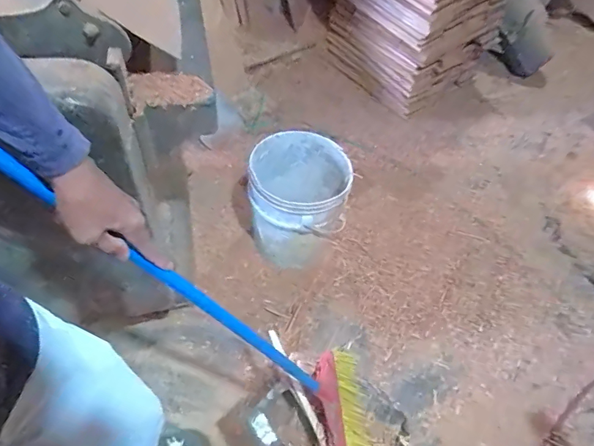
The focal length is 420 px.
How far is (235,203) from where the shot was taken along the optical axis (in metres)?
1.774

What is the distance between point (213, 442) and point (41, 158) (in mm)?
1022

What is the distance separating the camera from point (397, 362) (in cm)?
137.9

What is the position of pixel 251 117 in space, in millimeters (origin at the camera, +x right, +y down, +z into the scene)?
(-217, -512, 2075)

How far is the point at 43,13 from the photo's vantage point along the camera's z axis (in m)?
0.698

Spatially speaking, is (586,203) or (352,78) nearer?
(586,203)

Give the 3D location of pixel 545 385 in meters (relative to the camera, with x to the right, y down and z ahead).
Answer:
(0.815, 0.533, 1.343)

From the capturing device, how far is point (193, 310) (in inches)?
57.25

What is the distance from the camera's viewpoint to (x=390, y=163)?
2.010 meters

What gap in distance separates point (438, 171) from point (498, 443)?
1.190 m

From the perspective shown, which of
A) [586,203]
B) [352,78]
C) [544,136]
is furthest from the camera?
[352,78]

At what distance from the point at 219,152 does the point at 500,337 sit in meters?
1.367

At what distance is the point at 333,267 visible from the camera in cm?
156.6

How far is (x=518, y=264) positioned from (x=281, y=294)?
0.961 m

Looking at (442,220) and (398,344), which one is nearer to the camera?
(398,344)

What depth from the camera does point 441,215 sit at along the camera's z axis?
1.780 metres

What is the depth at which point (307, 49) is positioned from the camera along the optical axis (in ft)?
8.321

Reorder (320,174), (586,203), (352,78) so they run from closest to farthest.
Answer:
(320,174) → (586,203) → (352,78)

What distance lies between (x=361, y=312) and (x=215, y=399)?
1.803 ft

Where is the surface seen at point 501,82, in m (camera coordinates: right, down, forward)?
(1.136, -0.778, 2.282)

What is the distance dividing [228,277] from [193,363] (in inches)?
12.85

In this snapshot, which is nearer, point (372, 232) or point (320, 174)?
point (320, 174)

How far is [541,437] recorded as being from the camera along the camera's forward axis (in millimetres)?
1251
